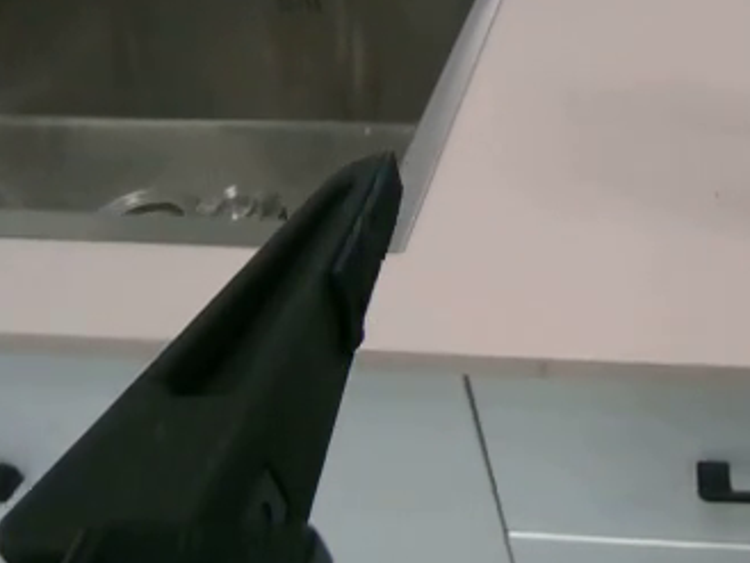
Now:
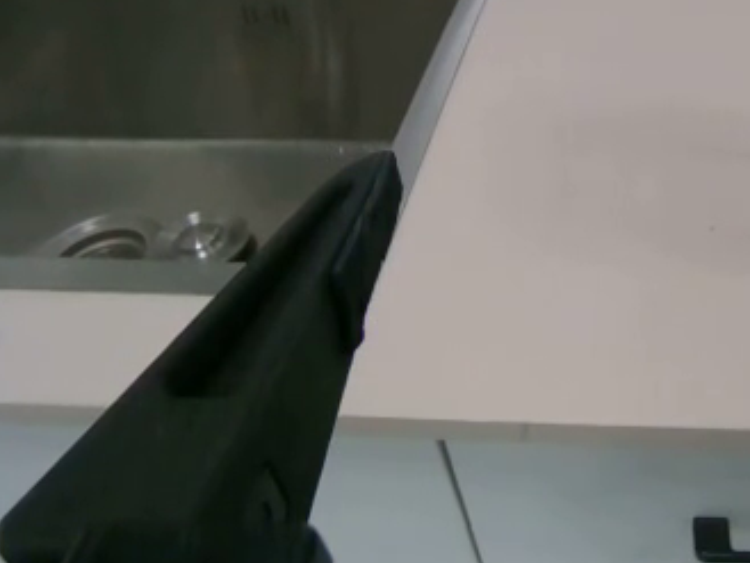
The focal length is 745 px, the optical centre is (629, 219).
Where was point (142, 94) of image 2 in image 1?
[180, 77]
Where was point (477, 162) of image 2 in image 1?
[500, 133]
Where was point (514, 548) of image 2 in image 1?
[530, 489]
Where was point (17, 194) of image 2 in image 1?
[63, 170]
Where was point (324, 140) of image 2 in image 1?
[351, 121]
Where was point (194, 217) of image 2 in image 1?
[231, 191]
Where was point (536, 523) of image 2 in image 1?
[552, 462]
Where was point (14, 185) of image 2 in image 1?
[60, 161]
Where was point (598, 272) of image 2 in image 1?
[611, 230]
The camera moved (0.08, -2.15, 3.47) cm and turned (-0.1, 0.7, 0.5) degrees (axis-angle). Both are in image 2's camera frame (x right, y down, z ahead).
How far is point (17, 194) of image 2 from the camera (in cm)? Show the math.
In image 1: (63, 170)
Lens distortion: too large to triangulate
Depth by eye ~ 65.5 cm
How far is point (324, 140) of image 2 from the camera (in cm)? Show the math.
In image 1: (351, 121)
Lens distortion: small
With the camera's turn undone = (351, 121) rotated by (0.1, -0.7, -0.5) degrees = (340, 122)
Shift in y = 122 - 140 = -18 px
Pixels from centre = 122 - 219 = -97 px
Depth = (focal length * move down - pixels from centre * move ahead) / shift = (745 * (-2.15) - (-97) * 3.47) / (-18) = (-1601.75 - (-336.59)) / (-18) = -1265.16 / (-18) = 70.3 cm
